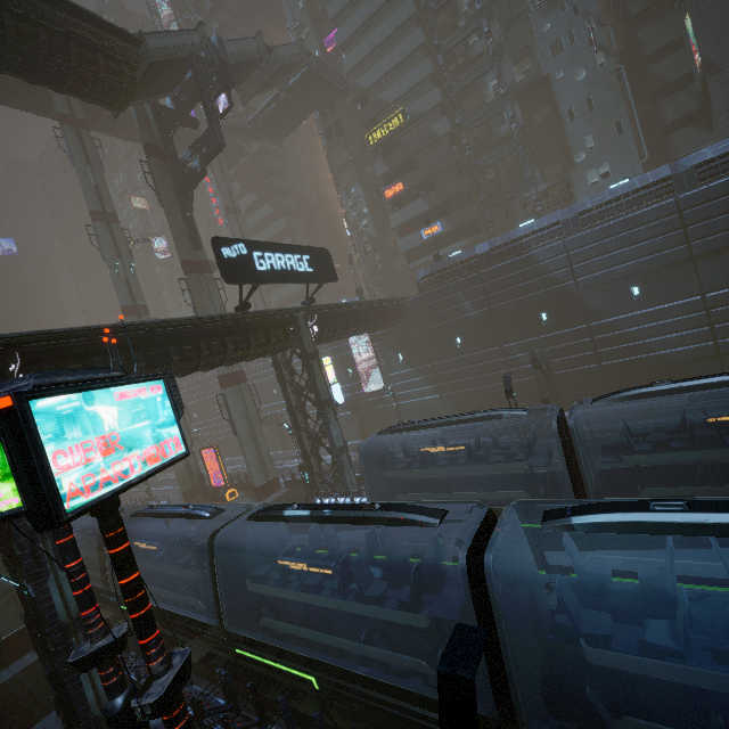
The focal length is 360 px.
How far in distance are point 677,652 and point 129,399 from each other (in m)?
8.51

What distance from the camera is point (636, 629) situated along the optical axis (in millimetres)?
5918

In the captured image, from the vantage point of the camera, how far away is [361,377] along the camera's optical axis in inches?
1433

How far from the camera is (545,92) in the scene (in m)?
36.7

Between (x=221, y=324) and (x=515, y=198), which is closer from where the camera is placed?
(x=221, y=324)

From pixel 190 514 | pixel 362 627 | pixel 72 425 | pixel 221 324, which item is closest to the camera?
pixel 72 425

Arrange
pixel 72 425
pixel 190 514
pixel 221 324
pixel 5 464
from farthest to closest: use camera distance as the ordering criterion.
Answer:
1. pixel 221 324
2. pixel 190 514
3. pixel 72 425
4. pixel 5 464

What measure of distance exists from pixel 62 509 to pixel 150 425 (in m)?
1.87

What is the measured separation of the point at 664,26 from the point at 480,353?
3112 cm

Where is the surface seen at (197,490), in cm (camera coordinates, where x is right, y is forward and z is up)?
(-1588, 3469, -1198)

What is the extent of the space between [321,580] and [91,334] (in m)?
11.4

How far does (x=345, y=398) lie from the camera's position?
35.4m

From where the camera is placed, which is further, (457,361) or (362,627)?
(457,361)

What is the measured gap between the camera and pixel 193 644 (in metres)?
12.3

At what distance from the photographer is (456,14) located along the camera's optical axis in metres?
36.7

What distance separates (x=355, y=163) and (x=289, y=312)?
32.0 metres

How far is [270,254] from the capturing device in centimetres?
1719

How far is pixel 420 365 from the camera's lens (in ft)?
108

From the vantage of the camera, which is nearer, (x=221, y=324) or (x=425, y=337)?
(x=221, y=324)

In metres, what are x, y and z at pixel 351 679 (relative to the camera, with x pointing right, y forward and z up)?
(-0.29, 8.10, -7.00)

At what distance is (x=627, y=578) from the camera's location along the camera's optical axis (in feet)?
38.7

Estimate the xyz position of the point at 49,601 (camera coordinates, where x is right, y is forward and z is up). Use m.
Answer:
(-9.23, 10.69, -6.96)

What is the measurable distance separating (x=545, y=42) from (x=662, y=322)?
28.8m
